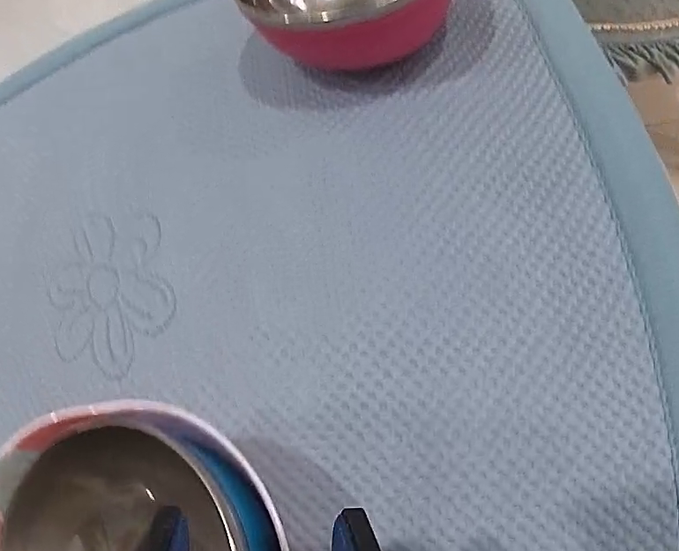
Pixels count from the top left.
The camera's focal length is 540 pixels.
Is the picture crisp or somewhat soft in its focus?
The picture is somewhat soft, with fine details slightly blurred.
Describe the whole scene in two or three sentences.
A textured light blue mat with a teal border and an embossed flower fills most of the view. A pink bowl with a metal interior sits at the top edge, and nested bowls, including a blue one with a metal interior, are at the lower left. Dark gripper tips show at the bottom edge, and a bit of fringed fabric is visible at the upper right.
Report the point-to-point distance between pixel x=279, y=116 and pixel x=530, y=240. I need it in mm.
distance from pixel x=279, y=116 to pixel x=530, y=240 is roughly 151 mm
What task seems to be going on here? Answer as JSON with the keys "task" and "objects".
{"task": "stacking or nesting bowls", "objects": ["pink bowl", "blue bowl", "light-rimmed outer bowl"]}
how far between pixel x=74, y=210 and the blue mat at pixel x=336, y=248
I need it in mm.
A straight line from pixel x=74, y=210 to the blue mat at pixel x=336, y=248 would be 181 mm long.
Of the blue mat at pixel x=336, y=248 and the blue steel bowl at pixel x=115, y=539, which sits deeper in the scene?
Measured from the camera, the farther of the blue mat at pixel x=336, y=248 and the blue steel bowl at pixel x=115, y=539 is the blue mat.
What depth would a depth sensor at the camera report for pixel x=530, y=240, in mm?
Pixel x=530, y=240 lies at roughly 232 mm from the camera.
